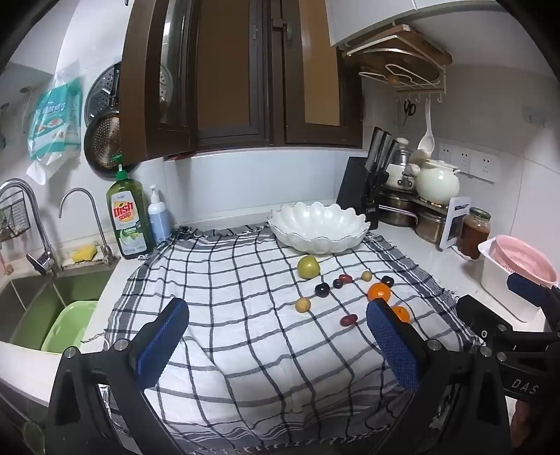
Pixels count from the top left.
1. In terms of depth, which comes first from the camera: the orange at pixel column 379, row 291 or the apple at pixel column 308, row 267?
The orange.
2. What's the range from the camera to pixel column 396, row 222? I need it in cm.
70.2 cm.
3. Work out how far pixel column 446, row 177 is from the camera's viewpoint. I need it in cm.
46.9 cm.
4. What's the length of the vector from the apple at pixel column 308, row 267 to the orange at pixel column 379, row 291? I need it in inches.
5.9 in.
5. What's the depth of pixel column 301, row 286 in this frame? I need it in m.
0.427 m.
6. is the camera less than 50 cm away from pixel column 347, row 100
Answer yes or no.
No.
